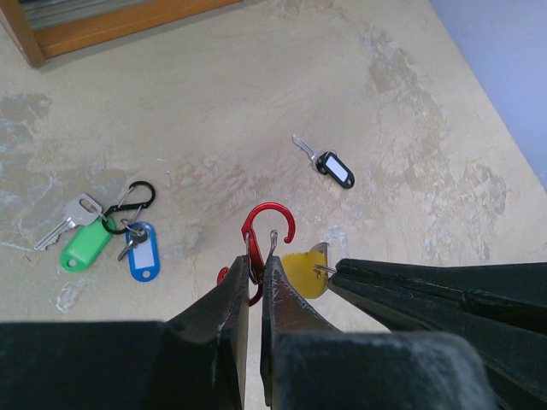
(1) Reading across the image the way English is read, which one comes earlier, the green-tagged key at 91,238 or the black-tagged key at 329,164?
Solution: the green-tagged key
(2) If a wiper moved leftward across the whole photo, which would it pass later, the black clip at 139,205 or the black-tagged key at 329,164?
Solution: the black clip
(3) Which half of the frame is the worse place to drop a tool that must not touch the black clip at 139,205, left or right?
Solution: left
